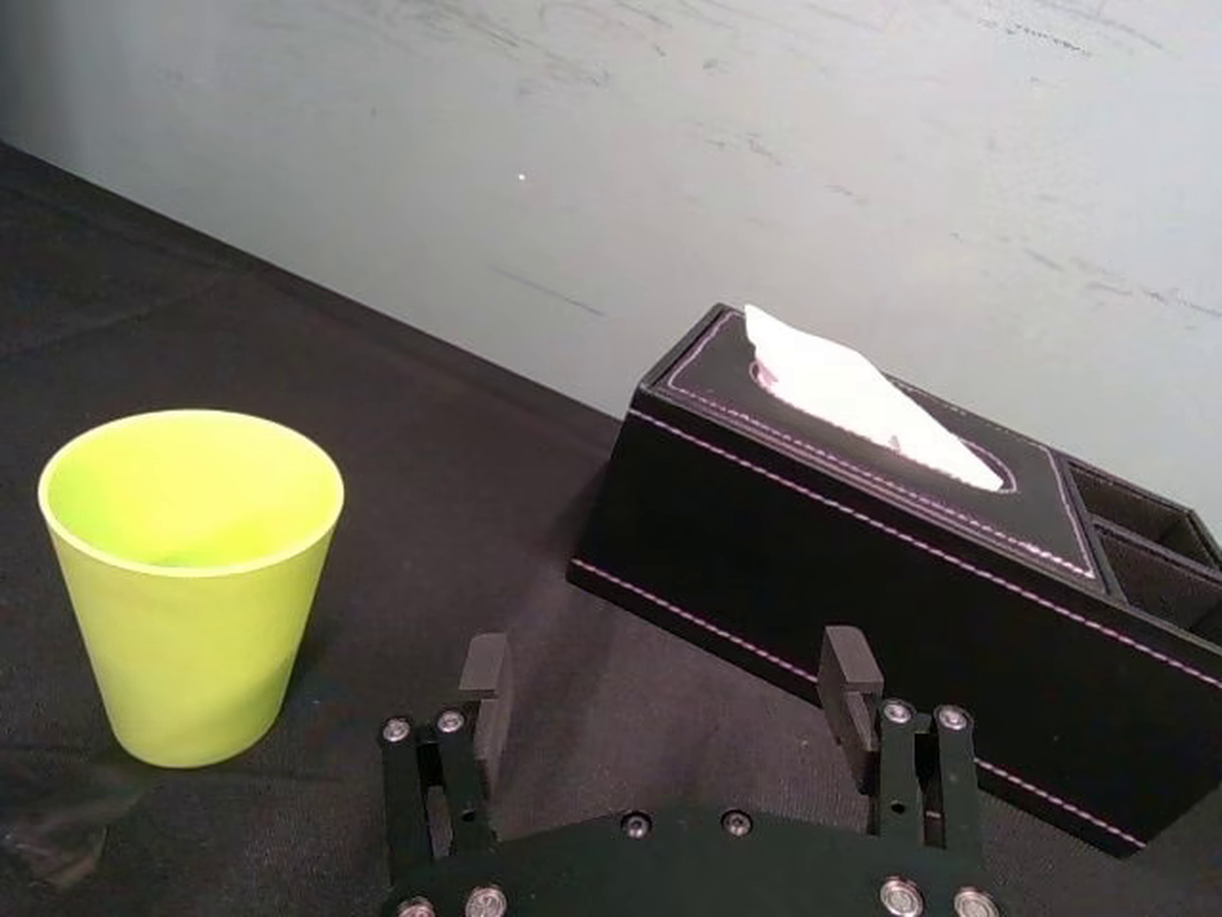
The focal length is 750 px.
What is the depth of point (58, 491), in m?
0.165
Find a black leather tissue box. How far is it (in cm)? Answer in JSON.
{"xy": [898, 575], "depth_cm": 26.0}
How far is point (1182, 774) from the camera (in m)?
0.256
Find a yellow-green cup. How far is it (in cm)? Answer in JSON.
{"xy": [193, 575], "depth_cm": 15.4}
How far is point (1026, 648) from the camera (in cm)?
25.5
